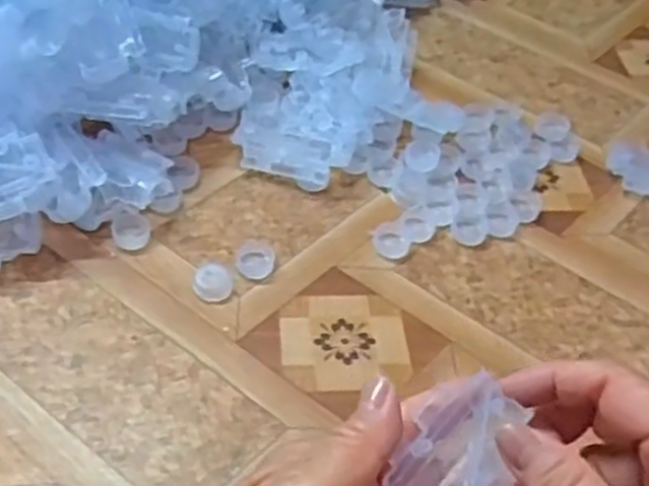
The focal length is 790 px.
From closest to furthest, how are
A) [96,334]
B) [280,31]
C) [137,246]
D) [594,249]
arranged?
1. [96,334]
2. [137,246]
3. [594,249]
4. [280,31]

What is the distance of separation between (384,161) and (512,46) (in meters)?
0.180

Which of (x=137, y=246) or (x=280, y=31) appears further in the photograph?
(x=280, y=31)

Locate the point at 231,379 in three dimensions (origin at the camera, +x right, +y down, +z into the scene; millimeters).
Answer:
(-44, 65, 372)

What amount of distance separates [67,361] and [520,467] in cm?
20.9

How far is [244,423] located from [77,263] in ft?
0.414

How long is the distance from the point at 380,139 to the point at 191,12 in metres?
0.139

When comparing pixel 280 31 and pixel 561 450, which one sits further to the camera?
pixel 280 31

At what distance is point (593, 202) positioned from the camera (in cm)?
49.5

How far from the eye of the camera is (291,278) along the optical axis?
42.0cm

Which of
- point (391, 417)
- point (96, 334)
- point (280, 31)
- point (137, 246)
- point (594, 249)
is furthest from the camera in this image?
point (280, 31)

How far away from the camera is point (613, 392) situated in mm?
291

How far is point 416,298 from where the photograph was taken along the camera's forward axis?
1.387ft

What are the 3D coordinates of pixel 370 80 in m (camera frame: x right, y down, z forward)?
(0.028, -0.101, 0.498)

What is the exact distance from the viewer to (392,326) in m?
0.407

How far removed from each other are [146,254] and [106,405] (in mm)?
94

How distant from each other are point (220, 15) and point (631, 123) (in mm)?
284

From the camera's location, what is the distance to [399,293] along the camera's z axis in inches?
16.67

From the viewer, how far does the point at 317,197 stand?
46.5 centimetres

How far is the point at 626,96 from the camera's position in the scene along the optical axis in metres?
0.578

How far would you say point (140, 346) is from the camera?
14.87 inches

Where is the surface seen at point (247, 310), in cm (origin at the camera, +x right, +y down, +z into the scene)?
(-4.0, 3.5, 40.2)
